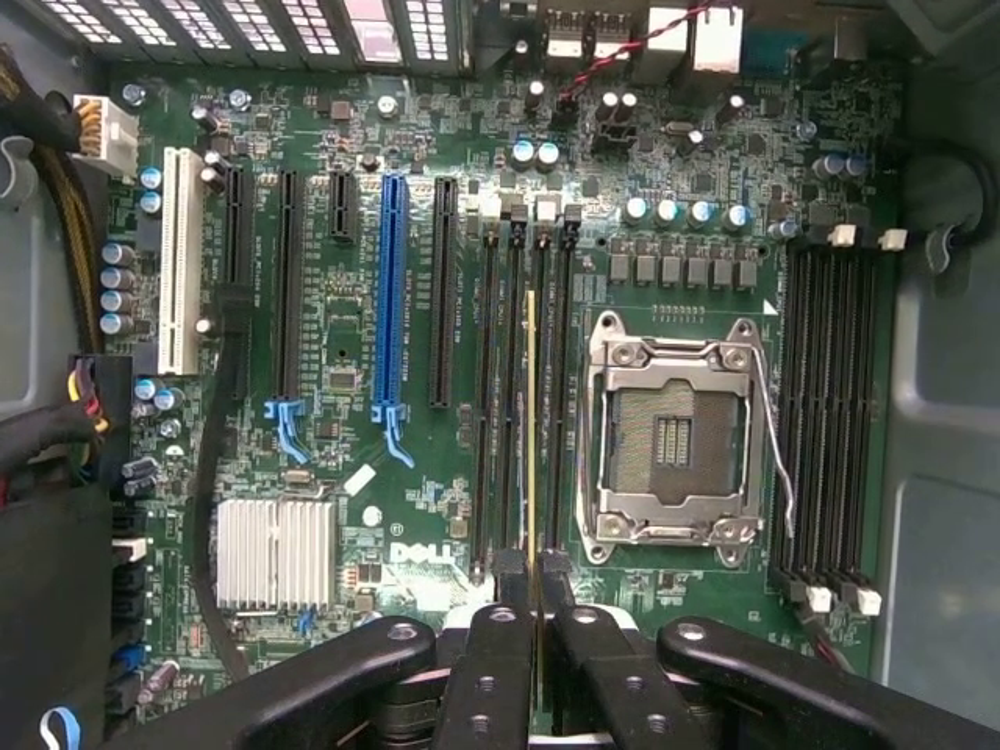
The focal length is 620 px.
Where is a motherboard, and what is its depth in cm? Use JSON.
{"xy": [477, 371], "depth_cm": 24.8}
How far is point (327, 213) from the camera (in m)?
0.245
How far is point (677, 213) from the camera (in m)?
0.249
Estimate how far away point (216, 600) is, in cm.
24.7
